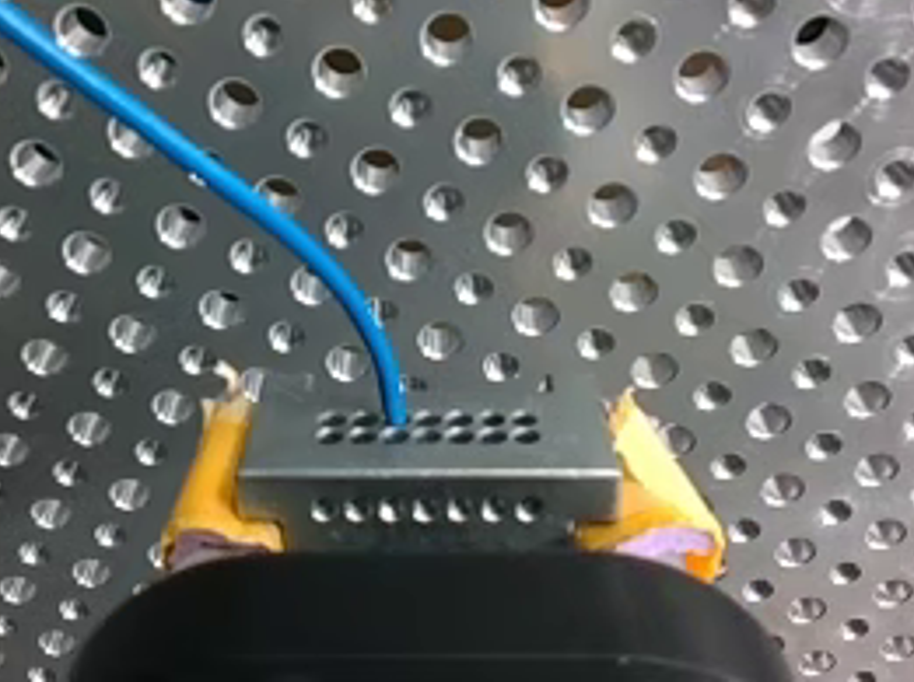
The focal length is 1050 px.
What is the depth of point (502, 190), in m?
0.197
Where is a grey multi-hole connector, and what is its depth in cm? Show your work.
Location: (474, 480)
Edges: (243, 463), (614, 463)
Span in the image = 614 - 243 = 371 px
True span ≈ 4.0 cm
Distance = focal length · true span / span in the image = 1050 · 4.0 / 371 = 11.3 cm
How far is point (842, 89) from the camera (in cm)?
18.5
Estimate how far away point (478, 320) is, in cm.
21.3
